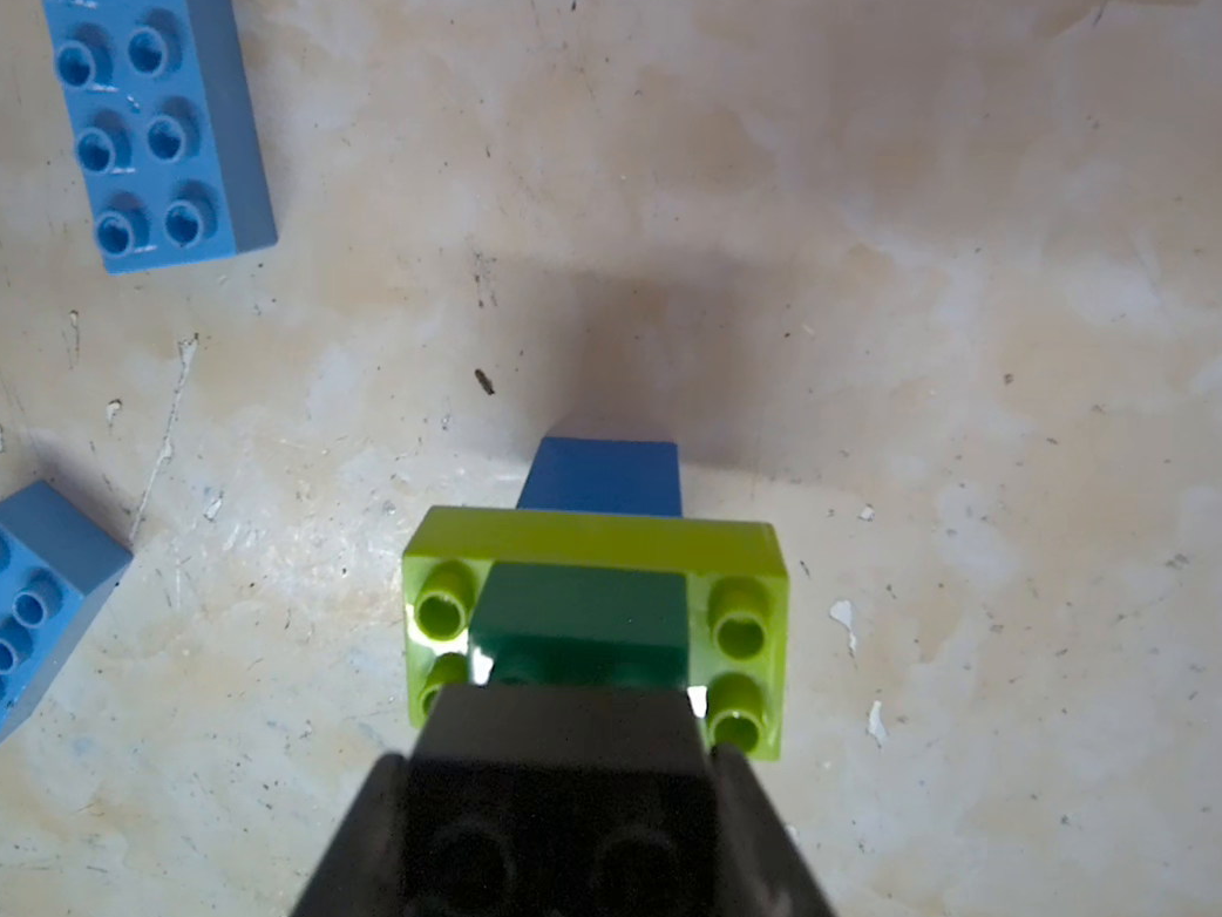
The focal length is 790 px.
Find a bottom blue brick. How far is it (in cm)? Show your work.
Position in the image: (598, 471)
Edge pixels: (528, 472), (680, 480)
Size in pixels = sqrt((680 - 528)**2 + (480 - 472)**2) = 152 px
Physical size ~ 3.3 cm
Distance from the camera = focal length * physical size / size in pixels = 790 * 3.3 / 152 = 17.2 cm
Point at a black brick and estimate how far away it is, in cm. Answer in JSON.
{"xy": [550, 836], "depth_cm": 7.8}
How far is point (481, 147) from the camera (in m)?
0.175
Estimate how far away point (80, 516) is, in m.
0.207
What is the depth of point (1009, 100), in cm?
15.9
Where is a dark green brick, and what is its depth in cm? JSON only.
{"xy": [576, 613], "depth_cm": 11.7}
